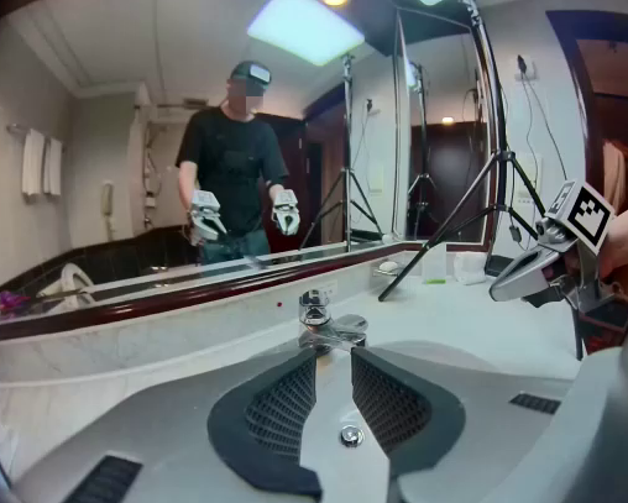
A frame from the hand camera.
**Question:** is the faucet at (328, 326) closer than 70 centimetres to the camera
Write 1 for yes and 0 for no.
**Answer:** 1

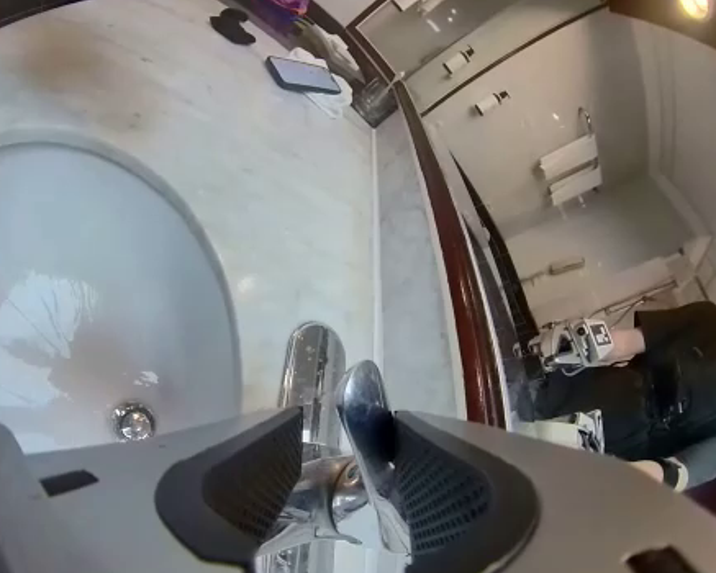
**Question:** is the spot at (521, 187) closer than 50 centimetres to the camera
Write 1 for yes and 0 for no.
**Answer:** 0

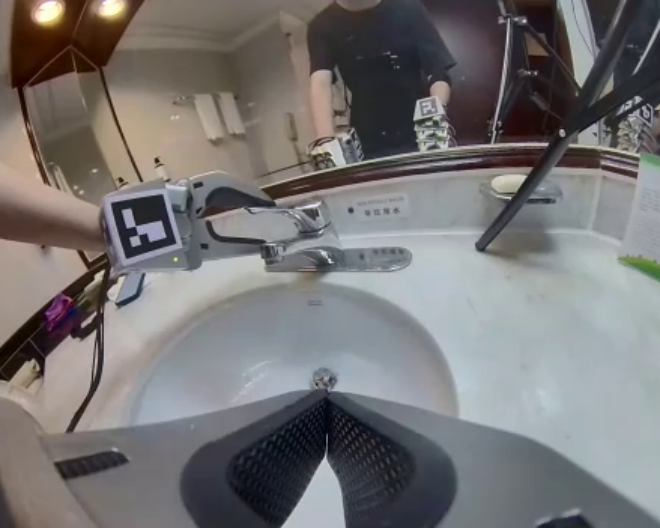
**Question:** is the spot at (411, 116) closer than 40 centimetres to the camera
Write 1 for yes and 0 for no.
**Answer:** 0

